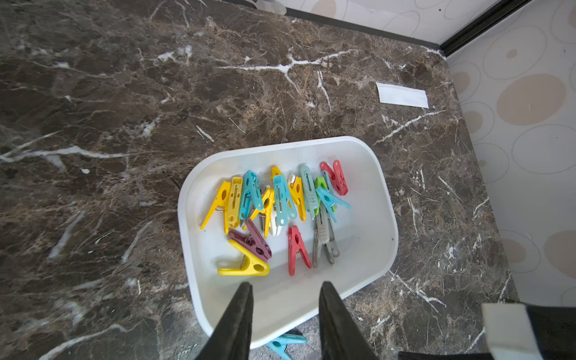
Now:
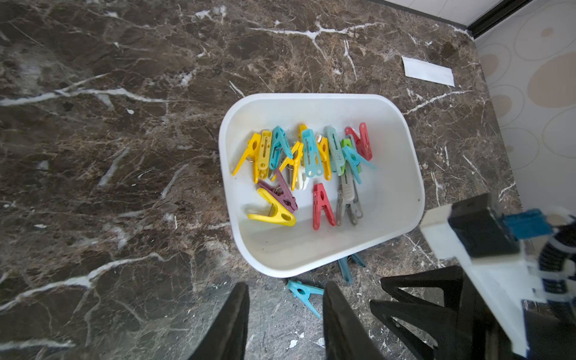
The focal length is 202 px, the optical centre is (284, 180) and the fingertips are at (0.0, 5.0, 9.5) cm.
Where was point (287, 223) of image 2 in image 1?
[260, 273]
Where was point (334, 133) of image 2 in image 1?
[308, 172]
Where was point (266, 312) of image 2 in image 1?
out of view
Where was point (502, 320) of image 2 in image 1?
out of view
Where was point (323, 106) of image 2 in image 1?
[293, 151]
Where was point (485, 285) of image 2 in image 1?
out of view
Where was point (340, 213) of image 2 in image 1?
[316, 255]
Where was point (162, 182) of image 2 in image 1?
[123, 244]
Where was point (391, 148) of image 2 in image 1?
[364, 183]
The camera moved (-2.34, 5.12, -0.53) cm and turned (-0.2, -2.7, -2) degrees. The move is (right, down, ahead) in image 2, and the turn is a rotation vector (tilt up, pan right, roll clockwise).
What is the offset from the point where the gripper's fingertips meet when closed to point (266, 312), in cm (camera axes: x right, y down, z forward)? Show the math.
Same point in image 1: out of view, so can't triangulate
Depth by eye ≈ 22.7 cm
Right of the camera ≈ -2.1 cm
Down from the camera ≈ 13.9 cm
From the fingertips = (right, down, depth) - fingertips = (-2.1, 13.9, 22.7) - (0.0, 5.0, 9.5) = (-2.1, 8.9, 13.2) cm
Between the fingers? no
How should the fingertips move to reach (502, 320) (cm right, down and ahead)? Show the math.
Same point in image 1: out of view, so can't triangulate
Depth by eye ≈ 13.2 cm
Right of the camera ≈ 14.3 cm
Down from the camera ≈ 8.6 cm
From the fingertips = (right, down, depth) - fingertips = (14.3, 8.6, 13.2) - (0.0, 5.0, 9.5) = (14.3, 3.6, 3.7) cm
Between the fingers? no
